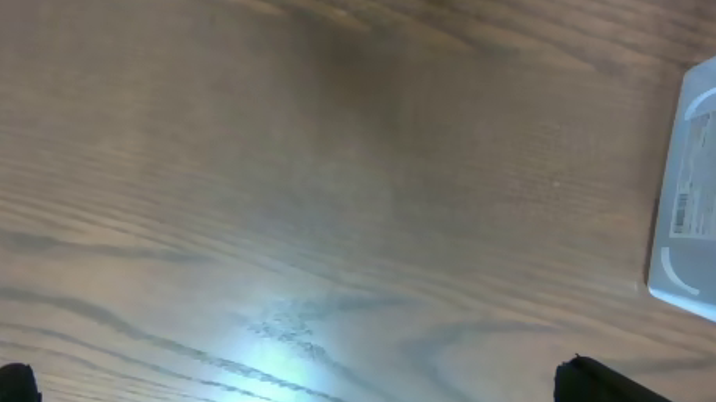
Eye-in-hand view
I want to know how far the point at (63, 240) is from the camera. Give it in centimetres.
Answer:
34.9
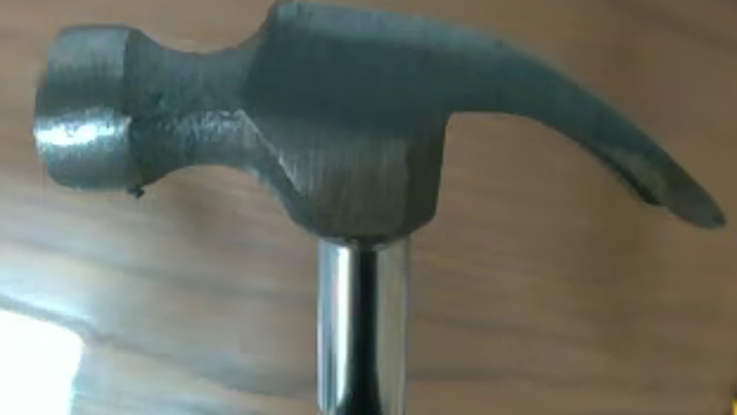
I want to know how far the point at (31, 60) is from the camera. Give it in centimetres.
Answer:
27.4
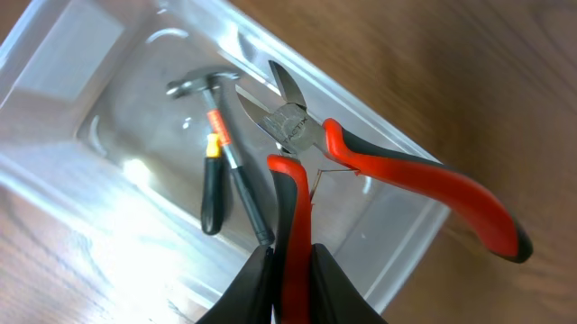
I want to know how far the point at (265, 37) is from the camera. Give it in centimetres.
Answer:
20.6
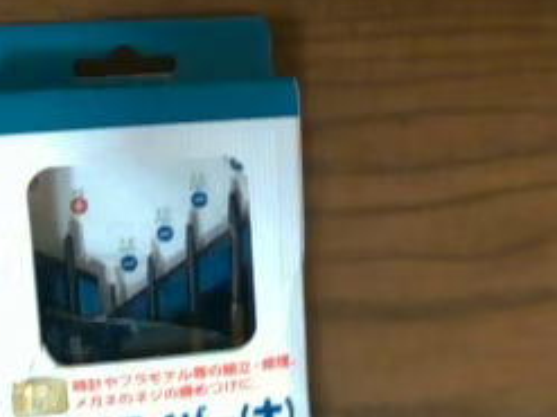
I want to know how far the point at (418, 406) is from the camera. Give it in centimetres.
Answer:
20.8
